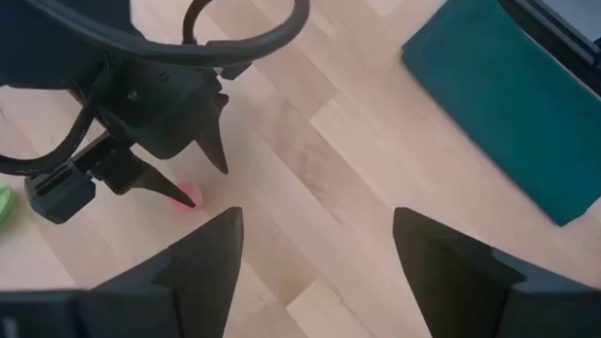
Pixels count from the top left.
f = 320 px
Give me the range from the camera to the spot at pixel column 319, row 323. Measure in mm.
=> 302mm
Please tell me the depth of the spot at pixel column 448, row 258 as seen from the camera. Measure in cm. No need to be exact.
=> 8cm
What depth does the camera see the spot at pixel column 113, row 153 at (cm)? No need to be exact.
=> 21cm
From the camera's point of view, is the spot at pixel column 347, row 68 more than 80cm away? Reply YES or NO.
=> NO
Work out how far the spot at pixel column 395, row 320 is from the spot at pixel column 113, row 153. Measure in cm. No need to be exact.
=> 28cm
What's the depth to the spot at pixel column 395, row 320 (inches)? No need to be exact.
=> 12in
